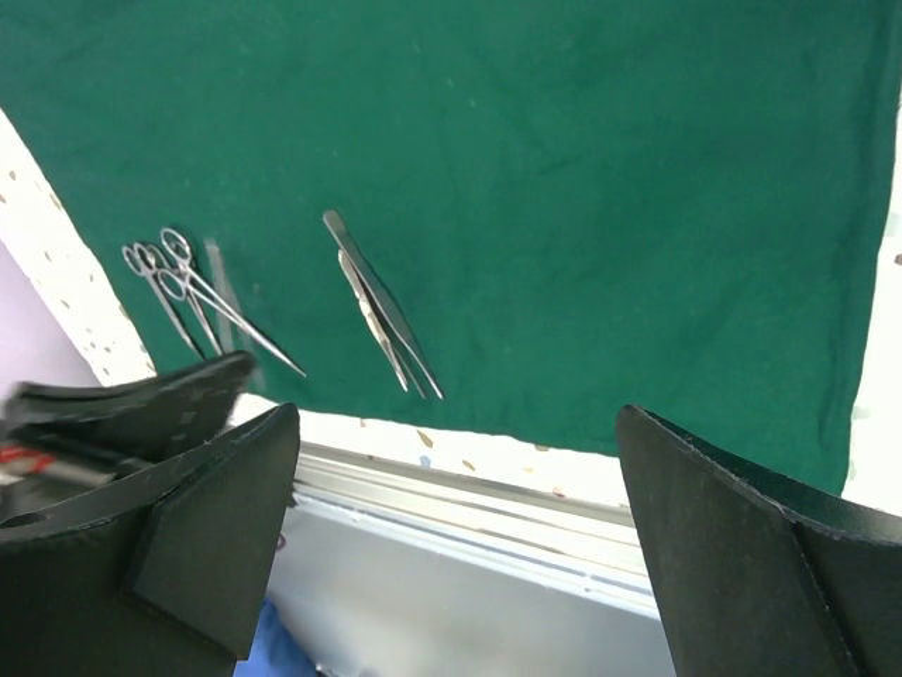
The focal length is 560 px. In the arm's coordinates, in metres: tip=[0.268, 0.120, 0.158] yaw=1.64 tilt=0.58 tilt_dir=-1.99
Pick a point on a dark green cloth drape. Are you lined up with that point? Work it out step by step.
Dark green cloth drape: pixel (612, 203)
Going straight down, the gripper lands at: (618, 226)
Offset right in the image ≈ -0.004 m
Offset up in the image ≈ 0.010 m
Image right, in the arm's axes = (cos(yaw), sin(yaw)) = (cos(1.64), sin(1.64)) = (-0.069, 0.998)
Image up, in the arm's axes = (-sin(yaw), cos(yaw)) = (-0.998, -0.069)
Move = offset right × image right + offset up × image up = -0.004 × (-0.069, 0.998) + 0.010 × (-0.998, -0.069) = (-0.010, -0.005) m
Target = tip + move = (0.268, 0.120) + (-0.010, -0.005) = (0.258, 0.115) m
Distance to move = √((-0.010)² + (-0.005)²) = 0.011 m
Lined up (within 0.02 m)? 0.011 < 0.02, so yes
